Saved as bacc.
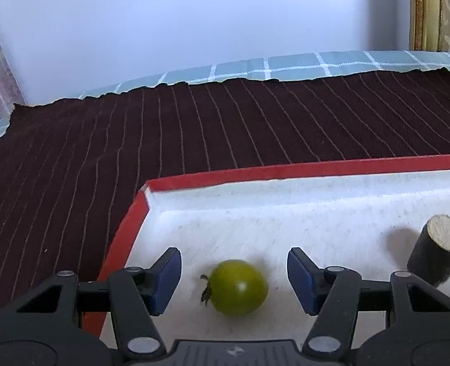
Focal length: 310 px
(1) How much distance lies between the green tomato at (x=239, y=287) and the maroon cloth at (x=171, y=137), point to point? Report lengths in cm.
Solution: 22.3 cm
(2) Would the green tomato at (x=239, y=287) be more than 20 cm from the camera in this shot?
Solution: no
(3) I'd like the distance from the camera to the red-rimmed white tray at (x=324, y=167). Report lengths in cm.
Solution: 21.4 cm
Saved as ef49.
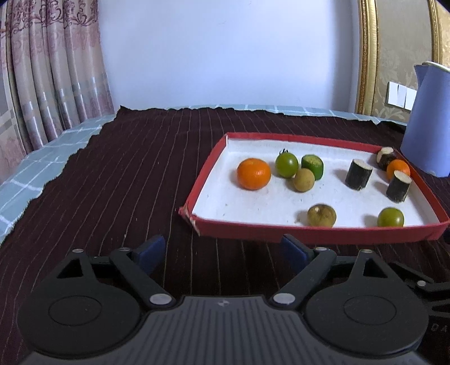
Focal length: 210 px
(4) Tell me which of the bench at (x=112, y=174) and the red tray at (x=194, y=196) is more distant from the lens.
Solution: the bench
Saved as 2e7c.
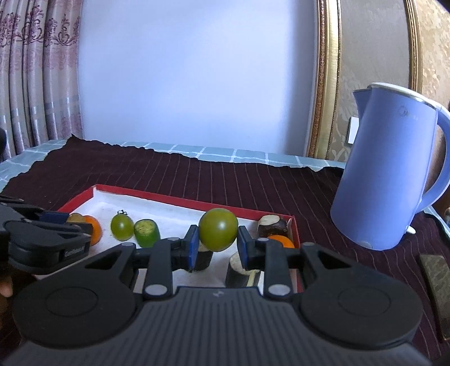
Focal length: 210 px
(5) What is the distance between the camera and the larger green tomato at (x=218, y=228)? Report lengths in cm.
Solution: 13.3 cm
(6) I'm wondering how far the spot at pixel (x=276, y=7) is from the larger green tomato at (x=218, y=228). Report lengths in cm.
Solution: 80.3 cm
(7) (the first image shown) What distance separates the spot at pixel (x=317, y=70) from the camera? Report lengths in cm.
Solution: 42.6 cm
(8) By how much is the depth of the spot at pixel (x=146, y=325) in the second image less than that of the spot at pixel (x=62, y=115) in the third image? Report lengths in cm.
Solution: 88.9 cm
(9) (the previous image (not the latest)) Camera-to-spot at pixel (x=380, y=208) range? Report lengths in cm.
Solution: 21.7 cm
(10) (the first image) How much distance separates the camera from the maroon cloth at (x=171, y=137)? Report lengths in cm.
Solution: 34.4 cm
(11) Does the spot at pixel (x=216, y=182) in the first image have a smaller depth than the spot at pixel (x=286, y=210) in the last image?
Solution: yes
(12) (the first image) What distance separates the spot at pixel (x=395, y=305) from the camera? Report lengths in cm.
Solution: 7.0 cm
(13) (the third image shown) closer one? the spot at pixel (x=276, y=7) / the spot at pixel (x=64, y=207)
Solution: the spot at pixel (x=64, y=207)
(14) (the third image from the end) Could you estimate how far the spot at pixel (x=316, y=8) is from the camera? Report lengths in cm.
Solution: 61.3 cm
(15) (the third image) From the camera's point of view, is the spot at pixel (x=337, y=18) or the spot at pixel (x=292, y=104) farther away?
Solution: the spot at pixel (x=292, y=104)
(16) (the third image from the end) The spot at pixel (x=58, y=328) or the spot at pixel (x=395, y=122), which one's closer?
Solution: the spot at pixel (x=58, y=328)
